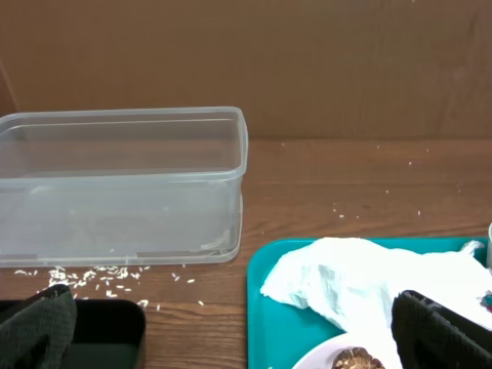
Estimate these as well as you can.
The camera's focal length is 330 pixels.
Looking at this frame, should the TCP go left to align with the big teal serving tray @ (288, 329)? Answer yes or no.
no
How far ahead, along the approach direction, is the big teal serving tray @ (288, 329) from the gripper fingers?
11.9 cm or so.
